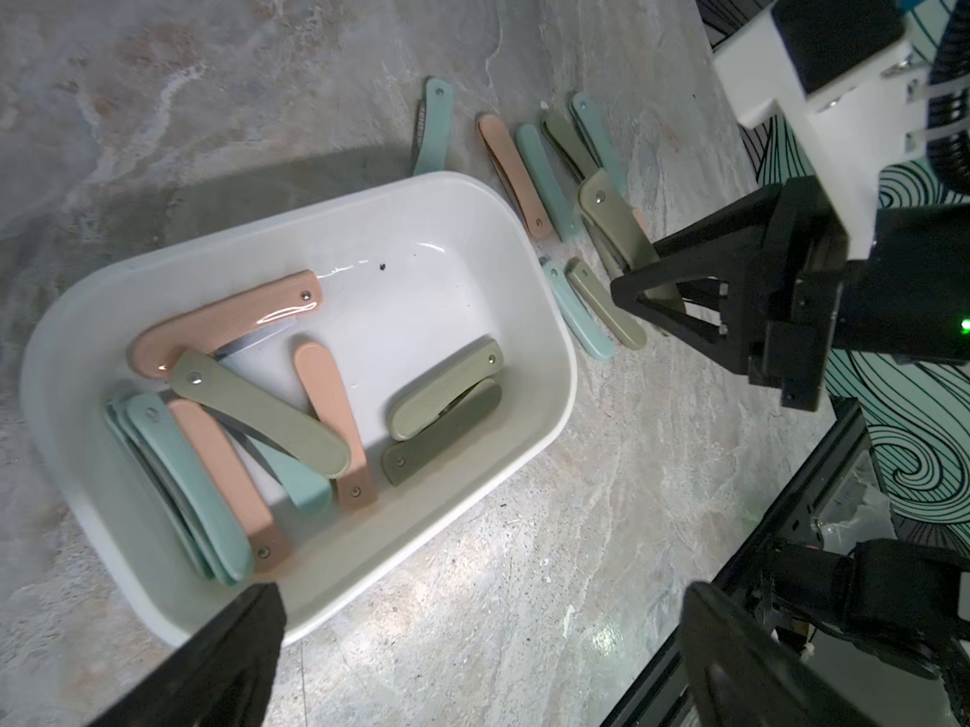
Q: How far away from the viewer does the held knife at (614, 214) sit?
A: 24.2 cm.
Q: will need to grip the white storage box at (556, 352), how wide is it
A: 16.4 cm.
